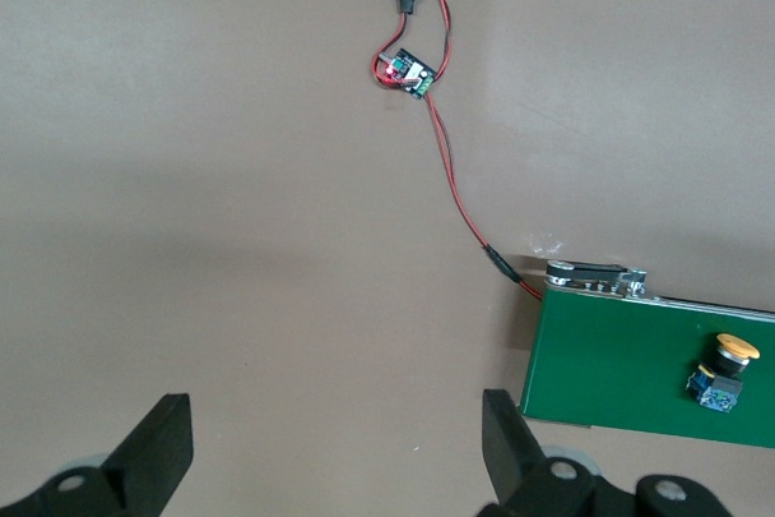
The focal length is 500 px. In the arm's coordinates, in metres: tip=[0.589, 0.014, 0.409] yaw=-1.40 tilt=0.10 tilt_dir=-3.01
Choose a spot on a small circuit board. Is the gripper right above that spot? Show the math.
Small circuit board: at (408, 69)
Going straight down, the gripper lands at: (363, 203)
Error right in the picture ≈ 0.053 m
Error up in the picture ≈ 0.148 m
Picture right, in the arm's axes = (cos(yaw), sin(yaw)) = (cos(-1.40), sin(-1.40)) = (0.170, -0.985)
Picture up, in the arm's axes = (-sin(yaw), cos(yaw)) = (0.985, 0.170)
Move = error right · picture right + error up · picture up = 0.053 · (0.170, -0.985) + 0.148 · (0.985, 0.170) = (0.155, -0.027) m
Goal = tip + move = (0.589, 0.014) + (0.155, -0.027) = (0.744, -0.013) m
Distance to move = √(0.155² + (-0.027)²) = 0.157 m
Lined up (within 0.02 m)? 0.157 ≥ 0.02, so no
